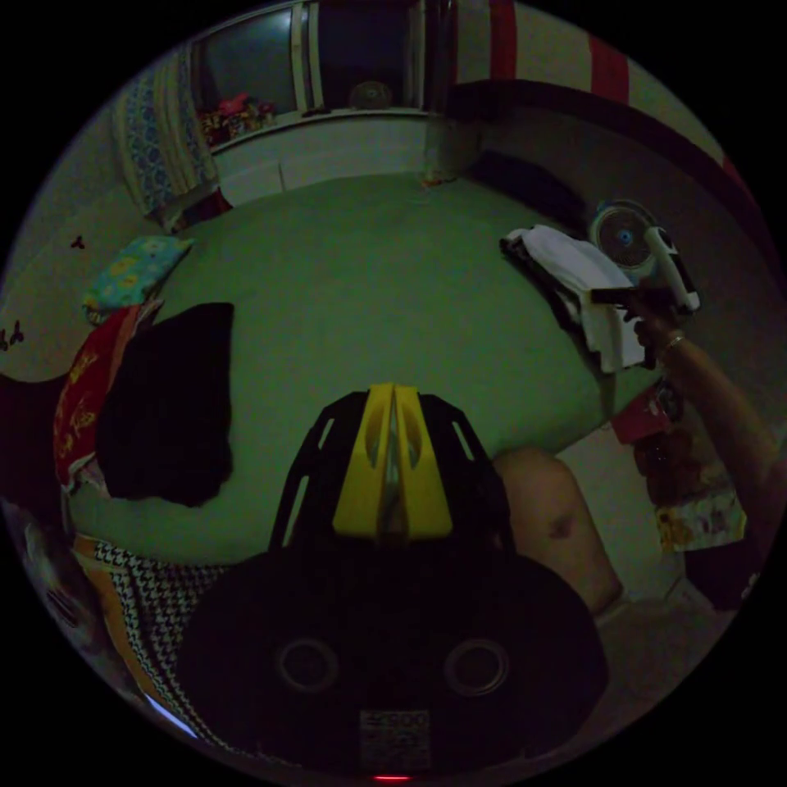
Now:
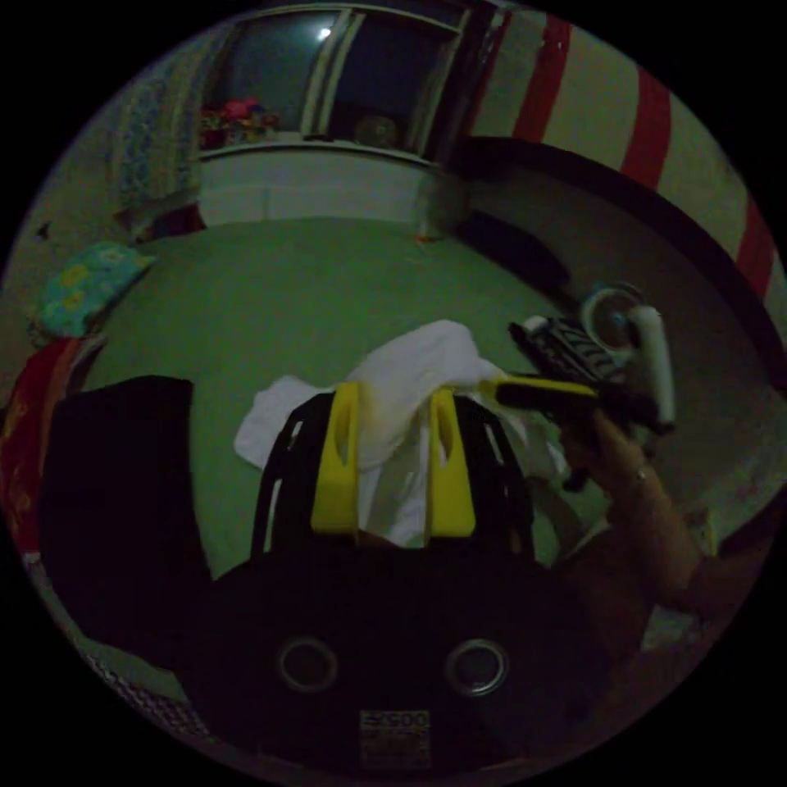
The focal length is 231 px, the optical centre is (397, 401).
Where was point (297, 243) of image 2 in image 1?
[312, 205]
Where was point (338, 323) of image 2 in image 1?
[339, 256]
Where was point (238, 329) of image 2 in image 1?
[264, 273]
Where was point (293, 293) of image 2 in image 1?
[306, 242]
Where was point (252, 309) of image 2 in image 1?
[275, 259]
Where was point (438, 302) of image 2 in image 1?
[431, 230]
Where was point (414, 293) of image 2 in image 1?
[410, 227]
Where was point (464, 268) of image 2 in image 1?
[469, 203]
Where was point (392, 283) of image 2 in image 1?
[391, 222]
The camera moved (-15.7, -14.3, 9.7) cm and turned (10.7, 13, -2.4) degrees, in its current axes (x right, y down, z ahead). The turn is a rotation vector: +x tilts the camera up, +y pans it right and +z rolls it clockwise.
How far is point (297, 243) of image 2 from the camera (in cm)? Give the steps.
In image 1: (312, 205)
Lens distortion: too large to triangulate
Estimated depth ≈ 83.2 cm
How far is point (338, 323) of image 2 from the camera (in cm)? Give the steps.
In image 1: (339, 256)
Lens distortion: too large to triangulate
Estimated depth ≈ 52.5 cm
